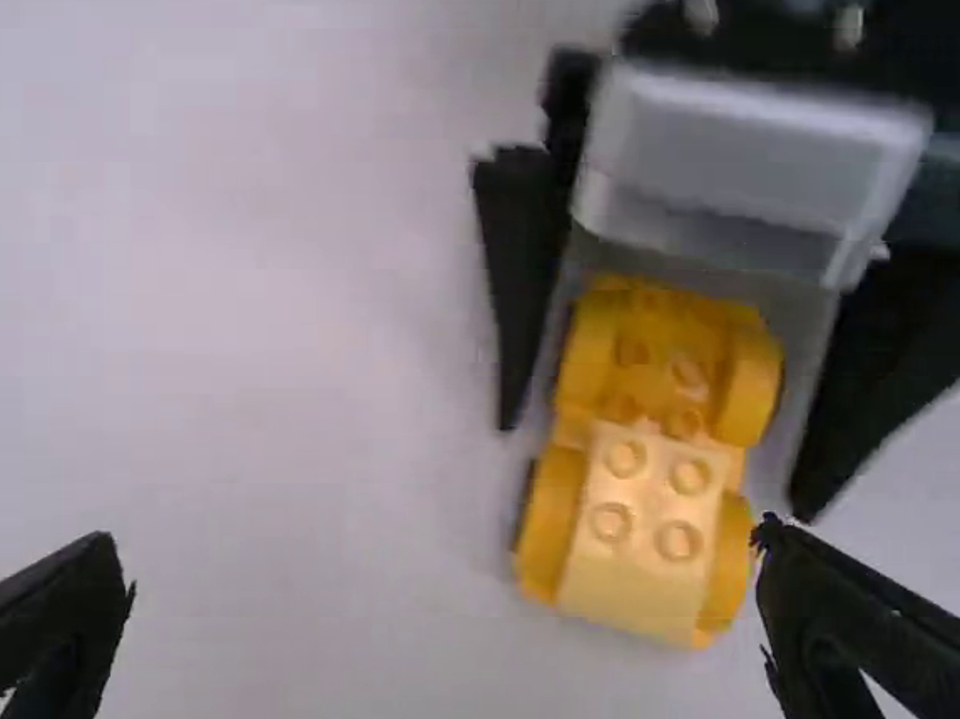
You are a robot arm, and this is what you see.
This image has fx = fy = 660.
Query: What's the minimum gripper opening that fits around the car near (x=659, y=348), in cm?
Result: About 5.2 cm.
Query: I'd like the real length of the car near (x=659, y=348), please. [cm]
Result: About 9.5 cm.
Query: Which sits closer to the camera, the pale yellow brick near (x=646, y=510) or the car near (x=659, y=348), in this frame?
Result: The pale yellow brick.
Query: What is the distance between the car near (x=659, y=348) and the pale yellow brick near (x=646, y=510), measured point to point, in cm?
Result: About 5.0 cm.
